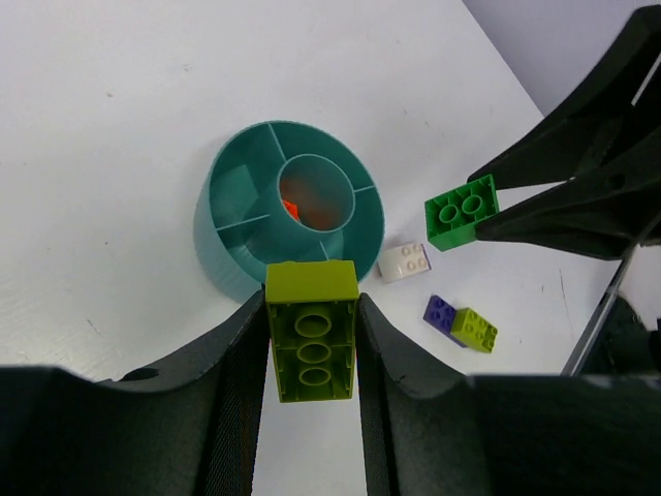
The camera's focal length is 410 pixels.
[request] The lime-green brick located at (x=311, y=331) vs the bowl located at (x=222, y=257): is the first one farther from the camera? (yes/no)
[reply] no
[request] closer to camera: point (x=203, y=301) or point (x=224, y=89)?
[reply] point (x=203, y=301)
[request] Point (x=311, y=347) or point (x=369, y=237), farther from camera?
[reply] point (x=369, y=237)
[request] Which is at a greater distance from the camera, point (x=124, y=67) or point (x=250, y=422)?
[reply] point (x=124, y=67)
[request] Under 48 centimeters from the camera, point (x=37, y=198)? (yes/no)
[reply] yes
